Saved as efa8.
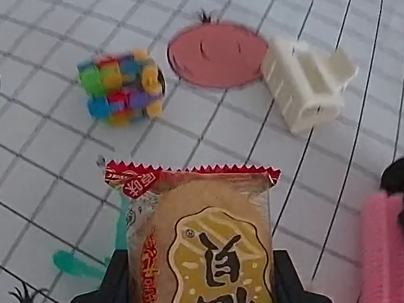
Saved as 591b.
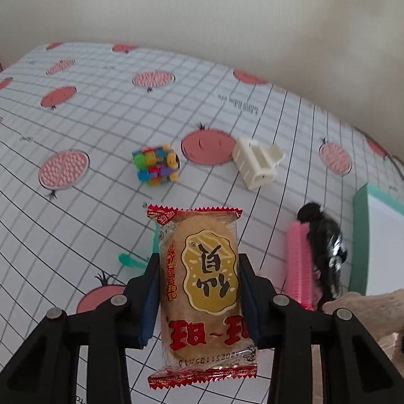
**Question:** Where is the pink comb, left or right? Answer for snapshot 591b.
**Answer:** right

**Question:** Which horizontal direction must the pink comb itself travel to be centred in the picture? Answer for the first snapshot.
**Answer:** left

